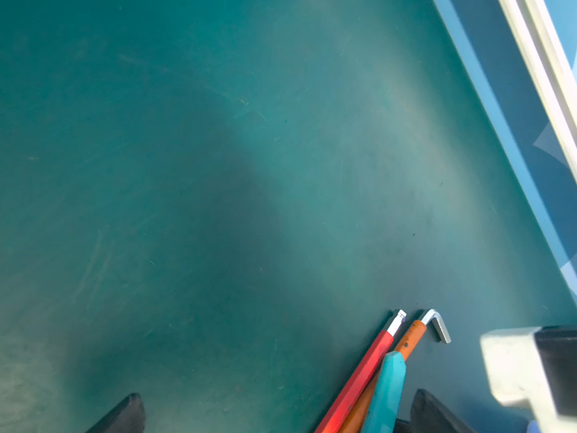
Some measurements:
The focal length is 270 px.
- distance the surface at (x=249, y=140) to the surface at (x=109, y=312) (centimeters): 12.6
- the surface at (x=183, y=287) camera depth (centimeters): 14.1
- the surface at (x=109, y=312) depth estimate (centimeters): 12.1
